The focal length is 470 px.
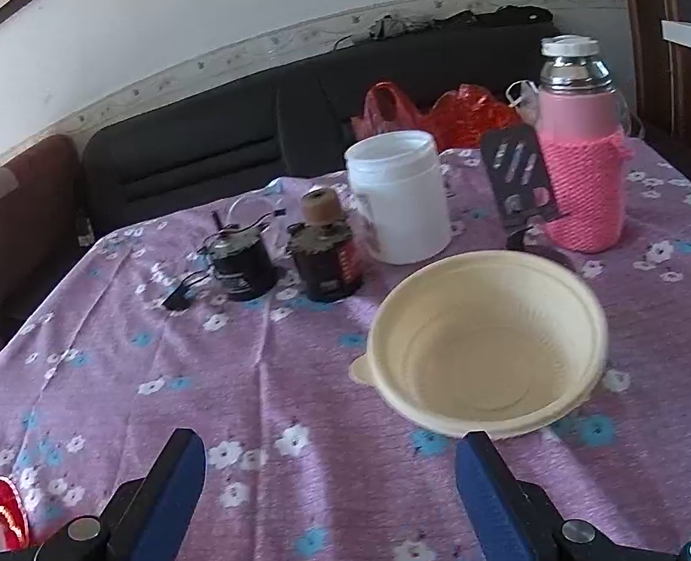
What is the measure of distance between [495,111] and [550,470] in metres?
1.038

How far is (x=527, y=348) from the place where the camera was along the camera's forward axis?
0.974ft

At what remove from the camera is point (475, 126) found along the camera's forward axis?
3.632 feet

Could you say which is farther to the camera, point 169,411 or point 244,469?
point 169,411

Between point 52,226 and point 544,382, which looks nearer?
point 544,382

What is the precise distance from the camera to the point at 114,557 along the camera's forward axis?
62mm

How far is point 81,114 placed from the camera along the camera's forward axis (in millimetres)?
1657

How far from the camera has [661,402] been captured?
237mm

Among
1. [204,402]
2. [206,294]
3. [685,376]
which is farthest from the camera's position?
[206,294]

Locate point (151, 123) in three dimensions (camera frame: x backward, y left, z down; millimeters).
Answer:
(-1504, 690, -580)

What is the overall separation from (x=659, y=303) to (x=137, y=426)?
0.426 metres

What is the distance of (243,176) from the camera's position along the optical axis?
146.7cm

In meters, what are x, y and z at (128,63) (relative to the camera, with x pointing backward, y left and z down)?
(-1.550, 0.844, -0.878)

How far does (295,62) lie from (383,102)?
56.6cm

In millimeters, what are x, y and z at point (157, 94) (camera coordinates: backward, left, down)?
(-1622, 729, -748)

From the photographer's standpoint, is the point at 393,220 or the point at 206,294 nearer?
the point at 393,220

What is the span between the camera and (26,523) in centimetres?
21.2

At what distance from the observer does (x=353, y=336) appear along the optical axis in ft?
1.186

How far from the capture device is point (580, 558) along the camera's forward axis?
62 millimetres

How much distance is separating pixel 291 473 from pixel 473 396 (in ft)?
0.411

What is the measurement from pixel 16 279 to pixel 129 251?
1.047 m

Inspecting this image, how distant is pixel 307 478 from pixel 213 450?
77 millimetres

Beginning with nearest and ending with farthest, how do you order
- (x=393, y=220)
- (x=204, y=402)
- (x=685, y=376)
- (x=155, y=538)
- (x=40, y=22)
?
(x=155, y=538), (x=685, y=376), (x=204, y=402), (x=393, y=220), (x=40, y=22)
